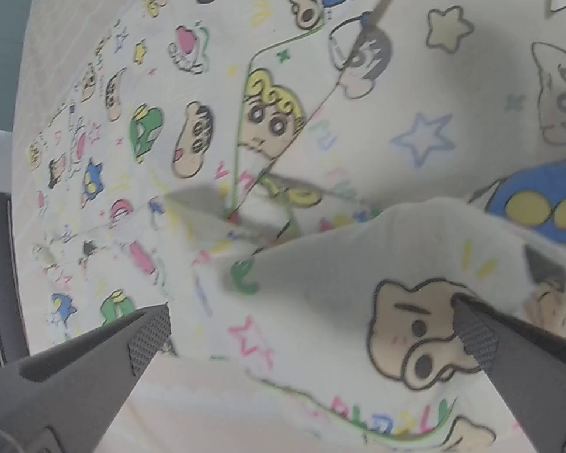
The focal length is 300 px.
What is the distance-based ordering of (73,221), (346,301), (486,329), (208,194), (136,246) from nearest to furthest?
1. (486,329)
2. (346,301)
3. (208,194)
4. (136,246)
5. (73,221)

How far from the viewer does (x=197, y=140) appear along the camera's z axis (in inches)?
7.50

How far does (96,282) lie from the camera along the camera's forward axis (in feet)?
0.860

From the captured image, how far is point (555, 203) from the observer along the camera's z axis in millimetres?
75

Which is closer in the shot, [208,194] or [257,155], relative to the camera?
[257,155]

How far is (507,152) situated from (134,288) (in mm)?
257

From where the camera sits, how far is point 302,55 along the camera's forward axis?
0.449 feet

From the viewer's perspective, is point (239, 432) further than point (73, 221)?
No

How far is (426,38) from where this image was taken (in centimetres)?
11.0

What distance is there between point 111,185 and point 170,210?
0.477 ft

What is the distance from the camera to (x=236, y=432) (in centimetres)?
19.5

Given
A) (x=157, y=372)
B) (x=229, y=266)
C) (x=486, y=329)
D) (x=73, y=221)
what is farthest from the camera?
(x=73, y=221)

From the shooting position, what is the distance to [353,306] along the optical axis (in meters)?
0.098

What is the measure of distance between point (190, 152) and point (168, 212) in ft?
0.170

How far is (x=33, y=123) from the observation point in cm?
46.9

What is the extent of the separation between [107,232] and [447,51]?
27.3 cm

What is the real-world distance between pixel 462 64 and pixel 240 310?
139mm

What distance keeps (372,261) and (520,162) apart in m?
0.071

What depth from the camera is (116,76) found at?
0.839 feet

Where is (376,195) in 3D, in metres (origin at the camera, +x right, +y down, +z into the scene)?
(0.043, -0.013, 0.135)

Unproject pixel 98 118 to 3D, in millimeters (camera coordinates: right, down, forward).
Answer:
(-200, -106, 280)

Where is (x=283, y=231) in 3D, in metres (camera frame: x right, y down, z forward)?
(0.000, 0.003, 0.149)
